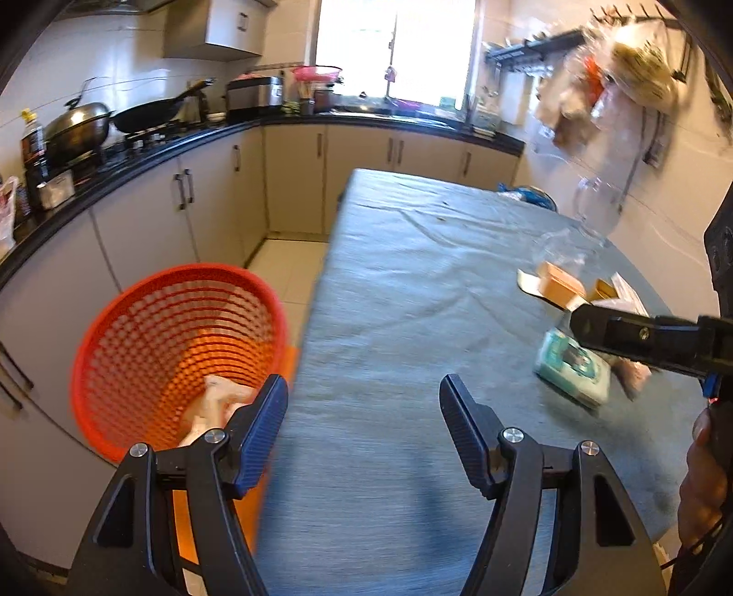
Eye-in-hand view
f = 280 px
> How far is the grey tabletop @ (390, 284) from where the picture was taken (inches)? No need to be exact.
Its depth is about 10 in.
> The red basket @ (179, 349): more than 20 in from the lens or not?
No.
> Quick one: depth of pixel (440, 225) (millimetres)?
Close to 386 mm.
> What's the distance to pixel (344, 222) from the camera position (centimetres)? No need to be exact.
It's roughly 36 cm from the lens.
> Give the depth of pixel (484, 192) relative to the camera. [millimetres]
Around 582 mm.
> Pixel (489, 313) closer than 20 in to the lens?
Yes.
